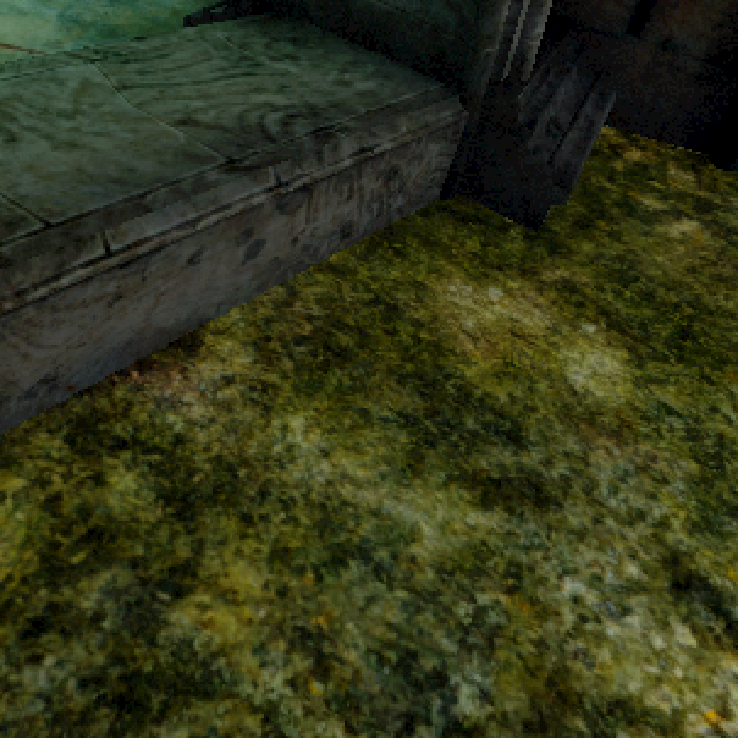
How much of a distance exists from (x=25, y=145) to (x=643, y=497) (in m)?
1.38

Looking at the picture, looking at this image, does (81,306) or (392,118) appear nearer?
(81,306)

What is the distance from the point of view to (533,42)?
6.74 feet

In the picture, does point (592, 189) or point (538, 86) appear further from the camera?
point (592, 189)

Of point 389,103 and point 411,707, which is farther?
point 389,103

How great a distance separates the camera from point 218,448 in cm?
146

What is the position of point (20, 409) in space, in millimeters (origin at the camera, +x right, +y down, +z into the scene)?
(-604, 62, 1364)

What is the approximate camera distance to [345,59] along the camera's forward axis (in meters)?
2.03

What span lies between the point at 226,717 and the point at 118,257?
71 cm

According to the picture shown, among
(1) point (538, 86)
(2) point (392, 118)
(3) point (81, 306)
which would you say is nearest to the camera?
(3) point (81, 306)

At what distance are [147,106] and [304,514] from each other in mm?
917

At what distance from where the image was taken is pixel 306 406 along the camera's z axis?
1580 millimetres

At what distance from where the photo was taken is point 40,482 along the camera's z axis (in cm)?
132

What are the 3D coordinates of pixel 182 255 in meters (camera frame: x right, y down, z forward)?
(-0.35, -0.22, 1.44)

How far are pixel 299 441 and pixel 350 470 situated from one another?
0.11 m

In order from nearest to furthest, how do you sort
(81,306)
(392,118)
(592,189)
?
(81,306)
(392,118)
(592,189)

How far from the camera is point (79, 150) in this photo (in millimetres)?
1446

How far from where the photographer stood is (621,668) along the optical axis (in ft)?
4.51

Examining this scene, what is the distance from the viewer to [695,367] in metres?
1.97

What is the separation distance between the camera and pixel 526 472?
63.3 inches

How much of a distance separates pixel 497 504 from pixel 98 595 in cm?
71

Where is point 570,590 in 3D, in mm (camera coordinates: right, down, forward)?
(342, 362, 1451)

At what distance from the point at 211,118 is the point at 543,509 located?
1052 mm
